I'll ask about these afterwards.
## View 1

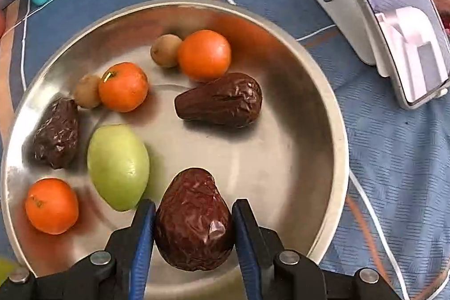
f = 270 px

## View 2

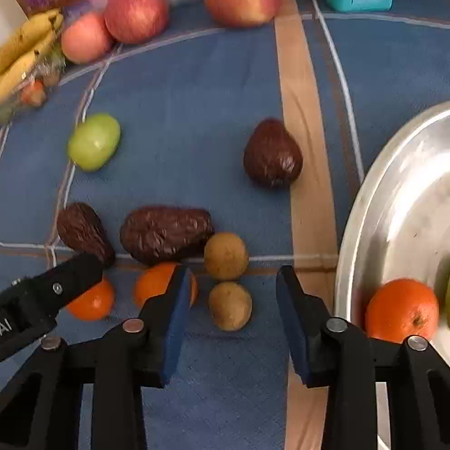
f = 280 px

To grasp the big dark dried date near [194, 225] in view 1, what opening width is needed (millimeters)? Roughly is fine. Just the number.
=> 31
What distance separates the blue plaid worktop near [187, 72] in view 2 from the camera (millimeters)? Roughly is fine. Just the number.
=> 224
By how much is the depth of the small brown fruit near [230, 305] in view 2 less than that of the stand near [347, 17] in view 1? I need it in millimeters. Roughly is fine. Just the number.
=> 49
